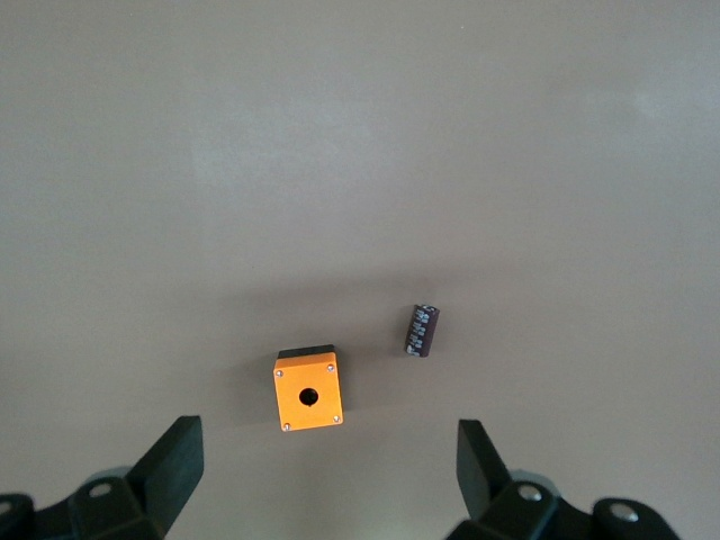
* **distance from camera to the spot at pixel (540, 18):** 52cm
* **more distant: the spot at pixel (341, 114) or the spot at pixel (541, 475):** the spot at pixel (541, 475)
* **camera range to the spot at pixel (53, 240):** 50cm
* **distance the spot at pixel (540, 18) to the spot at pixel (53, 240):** 63cm
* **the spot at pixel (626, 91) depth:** 54cm
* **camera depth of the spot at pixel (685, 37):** 54cm
